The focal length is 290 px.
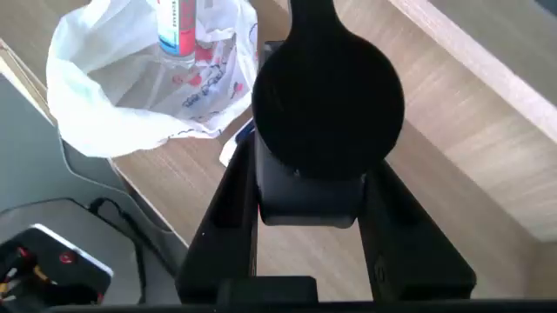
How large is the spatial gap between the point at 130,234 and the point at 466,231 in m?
0.995

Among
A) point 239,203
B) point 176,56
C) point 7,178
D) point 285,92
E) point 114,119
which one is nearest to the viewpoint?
point 285,92

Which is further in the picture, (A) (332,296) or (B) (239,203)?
(A) (332,296)

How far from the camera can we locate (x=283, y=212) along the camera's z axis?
0.302 ft

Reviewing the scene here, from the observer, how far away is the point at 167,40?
1.403 ft

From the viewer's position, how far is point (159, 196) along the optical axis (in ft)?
1.299

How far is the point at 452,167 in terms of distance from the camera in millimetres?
558

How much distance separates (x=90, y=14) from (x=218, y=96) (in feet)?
0.727

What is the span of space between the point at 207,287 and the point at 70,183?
1.185m

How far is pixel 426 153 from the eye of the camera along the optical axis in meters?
0.579

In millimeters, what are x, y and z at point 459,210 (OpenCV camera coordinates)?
(365, 114, 559)

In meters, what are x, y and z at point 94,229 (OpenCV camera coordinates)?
(-0.547, 0.228, 0.836)

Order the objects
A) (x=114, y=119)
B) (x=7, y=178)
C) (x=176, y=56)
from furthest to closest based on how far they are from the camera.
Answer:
(x=7, y=178) > (x=176, y=56) > (x=114, y=119)

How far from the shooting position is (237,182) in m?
0.097

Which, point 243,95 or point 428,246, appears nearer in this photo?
point 428,246

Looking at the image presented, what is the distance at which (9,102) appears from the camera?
1073 mm

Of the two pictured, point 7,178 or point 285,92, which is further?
point 7,178

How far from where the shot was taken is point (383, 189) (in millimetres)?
92

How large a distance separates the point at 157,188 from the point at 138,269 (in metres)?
0.630

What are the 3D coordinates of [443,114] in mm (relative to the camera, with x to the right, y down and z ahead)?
(301, -72, 509)

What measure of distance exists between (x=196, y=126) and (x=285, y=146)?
0.333 m

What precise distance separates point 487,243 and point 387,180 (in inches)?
23.81

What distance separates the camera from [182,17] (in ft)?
1.301
